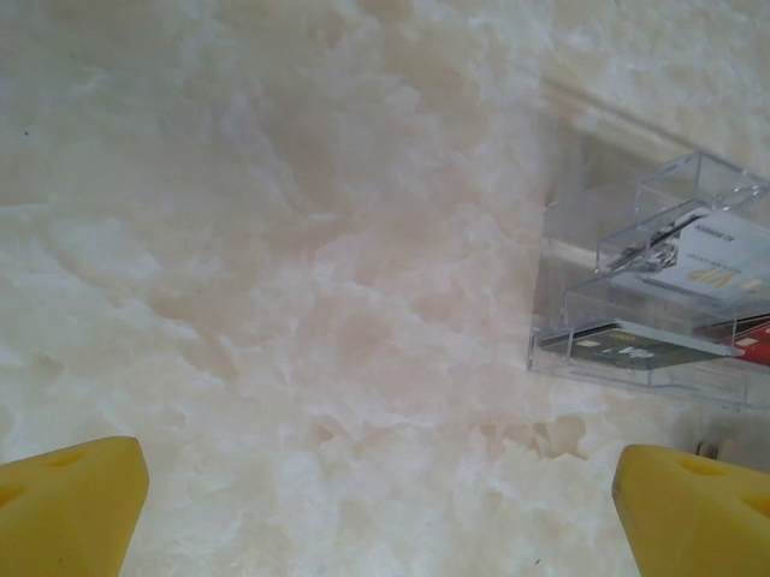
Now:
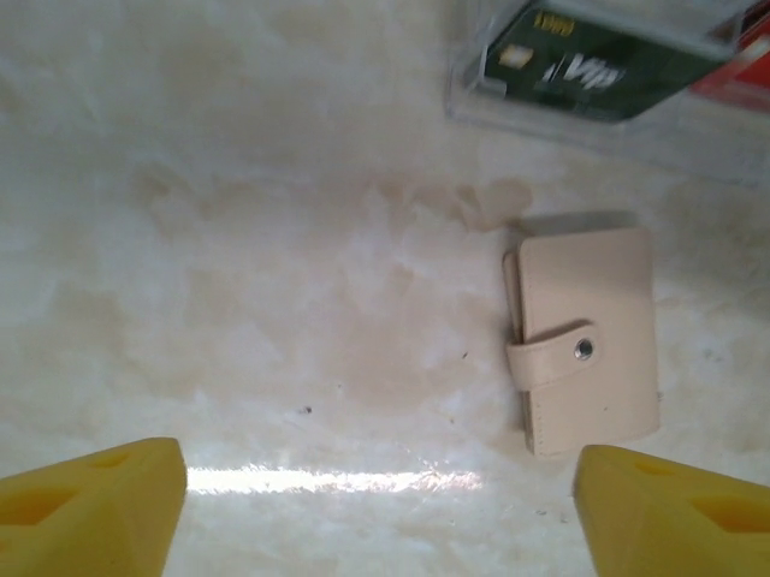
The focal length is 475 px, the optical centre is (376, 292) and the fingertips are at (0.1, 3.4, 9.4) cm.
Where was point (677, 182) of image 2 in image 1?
[684, 409]
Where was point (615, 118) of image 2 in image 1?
[643, 368]
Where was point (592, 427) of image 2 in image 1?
out of view
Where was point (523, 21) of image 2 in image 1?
[603, 333]
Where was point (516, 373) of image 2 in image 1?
out of view
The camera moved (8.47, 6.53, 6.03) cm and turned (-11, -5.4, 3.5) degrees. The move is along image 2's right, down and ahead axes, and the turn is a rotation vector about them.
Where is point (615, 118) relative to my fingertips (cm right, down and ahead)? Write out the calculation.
Same point in image 1: (643, 368)
Lens distortion: small
With the camera's turn undone = (643, 368) rotated by (11, 5.4, -3.5) degrees = (704, 259)
Disparity in y = 259 - 118 = 141 px
Pixels from centre = 259 - 292 = -33 px
Depth = (focal length * move down - pixels from centre * move ahead) / disparity = (475 * 6.53 - (-33) * 6.03) / 141 = (3101.75 - (-198.99)) / 141 = 3300.74 / 141 = 23.4 cm
Right of the camera ≈ 11.9 cm
Down from the camera ≈ -8.7 cm
Offset = (right, down, depth) - fingertips = (11.9, -8.7, 23.4) - (0.1, 3.4, 9.4) = (11.8, -12.1, 14.0) cm
Between the fingers? no
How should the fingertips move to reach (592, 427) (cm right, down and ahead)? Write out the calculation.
Same point in image 1: out of view, so can't triangulate
Depth by eye ≈ 22.3 cm
Right of the camera = (x - centre x) * depth / focal length = (592 - 376) * 22.3 / 475 = 10.1 cm
Down from the camera = (y - centre y) * depth / focal length = (427 - 292) * 22.3 / 475 = 6.3 cm
Offset = (right, down, depth) - fingertips = (10.1, 6.3, 22.3) - (0.1, 3.4, 9.4) = (10.0, 2.9, 12.9) cm
Between the fingers? no
